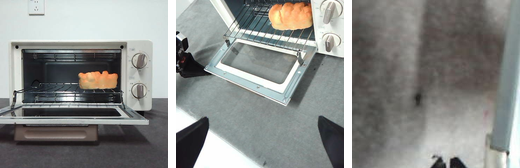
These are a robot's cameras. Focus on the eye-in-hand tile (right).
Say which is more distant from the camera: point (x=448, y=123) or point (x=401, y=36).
point (x=448, y=123)
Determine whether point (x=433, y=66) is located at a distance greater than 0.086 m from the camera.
yes
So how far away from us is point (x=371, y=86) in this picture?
0.12 m
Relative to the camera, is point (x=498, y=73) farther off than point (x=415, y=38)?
yes
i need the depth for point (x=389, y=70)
0.13 m
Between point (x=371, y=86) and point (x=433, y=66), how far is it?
0.03 m
